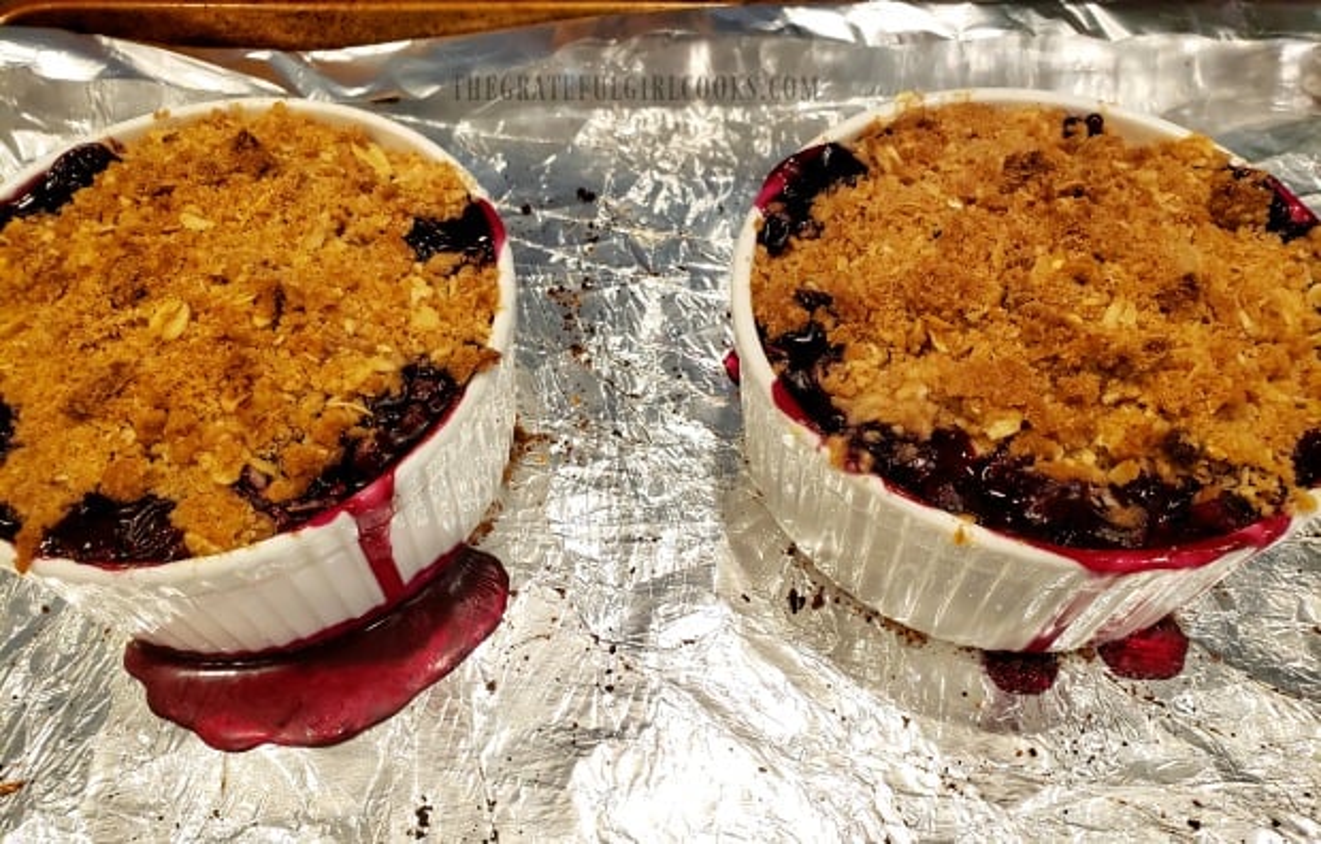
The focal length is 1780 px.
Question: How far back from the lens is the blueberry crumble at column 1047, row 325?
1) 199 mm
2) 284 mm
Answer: 2) 284 mm

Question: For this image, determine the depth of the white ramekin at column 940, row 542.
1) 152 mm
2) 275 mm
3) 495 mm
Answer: 2) 275 mm

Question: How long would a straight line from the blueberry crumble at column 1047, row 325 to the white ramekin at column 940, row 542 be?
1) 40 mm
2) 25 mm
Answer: 1) 40 mm

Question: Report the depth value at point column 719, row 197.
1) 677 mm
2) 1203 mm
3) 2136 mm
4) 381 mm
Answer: 4) 381 mm

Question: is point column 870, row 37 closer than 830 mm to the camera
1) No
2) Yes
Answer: 2) Yes

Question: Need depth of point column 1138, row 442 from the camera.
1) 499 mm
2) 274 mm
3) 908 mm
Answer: 2) 274 mm

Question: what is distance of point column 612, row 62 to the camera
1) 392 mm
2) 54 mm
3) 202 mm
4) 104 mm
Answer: 1) 392 mm

